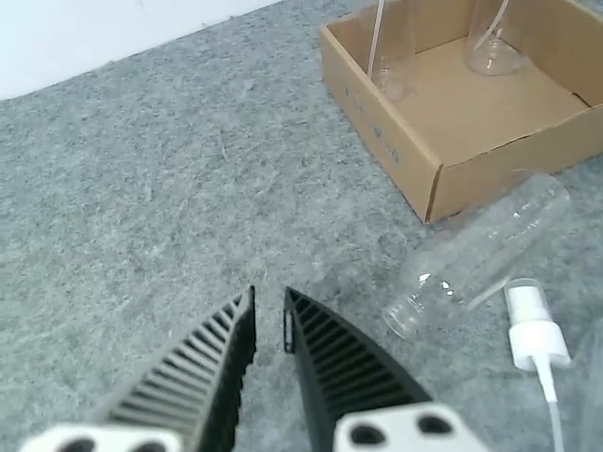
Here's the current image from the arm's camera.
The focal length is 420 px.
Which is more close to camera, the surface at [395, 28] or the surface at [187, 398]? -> The surface at [187, 398]
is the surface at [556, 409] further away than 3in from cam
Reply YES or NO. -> YES
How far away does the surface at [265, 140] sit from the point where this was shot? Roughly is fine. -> Approximately 11in
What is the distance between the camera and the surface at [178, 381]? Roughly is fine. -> Approximately 4in
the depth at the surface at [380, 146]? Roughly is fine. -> Approximately 9in
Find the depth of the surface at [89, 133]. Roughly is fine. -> Approximately 12in
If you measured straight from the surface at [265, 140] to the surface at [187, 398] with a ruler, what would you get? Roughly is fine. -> Approximately 8in
